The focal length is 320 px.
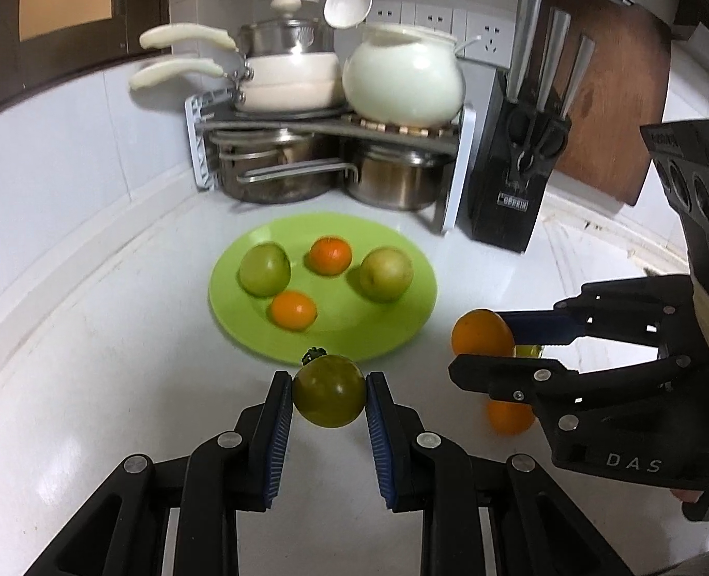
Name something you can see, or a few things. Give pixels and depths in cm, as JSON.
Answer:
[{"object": "green plate", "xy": [411, 327], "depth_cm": 26.4}, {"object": "green tomato", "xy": [328, 396], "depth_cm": 10.8}]

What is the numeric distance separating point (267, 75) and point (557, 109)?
1.183 feet

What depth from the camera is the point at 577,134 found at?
1.268ft

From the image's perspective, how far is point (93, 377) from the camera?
0.208 metres

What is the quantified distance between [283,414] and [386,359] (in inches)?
6.75

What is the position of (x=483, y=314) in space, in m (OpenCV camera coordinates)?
(0.063, 0.012, 0.146)

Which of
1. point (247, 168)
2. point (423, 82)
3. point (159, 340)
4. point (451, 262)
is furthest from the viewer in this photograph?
point (247, 168)

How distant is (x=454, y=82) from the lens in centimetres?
30.3

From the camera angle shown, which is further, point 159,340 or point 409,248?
point 409,248

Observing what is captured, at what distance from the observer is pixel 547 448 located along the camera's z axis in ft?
0.648

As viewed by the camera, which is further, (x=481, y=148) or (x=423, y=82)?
(x=481, y=148)

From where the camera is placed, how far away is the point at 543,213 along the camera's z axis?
51.1 cm

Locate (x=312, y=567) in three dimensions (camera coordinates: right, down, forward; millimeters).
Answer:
(-21, 166, 133)

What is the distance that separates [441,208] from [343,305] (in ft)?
0.896

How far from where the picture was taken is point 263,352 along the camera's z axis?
0.231 metres

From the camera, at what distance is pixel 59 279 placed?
26.1cm

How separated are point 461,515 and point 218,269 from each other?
0.303 m

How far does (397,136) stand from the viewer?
1.105ft
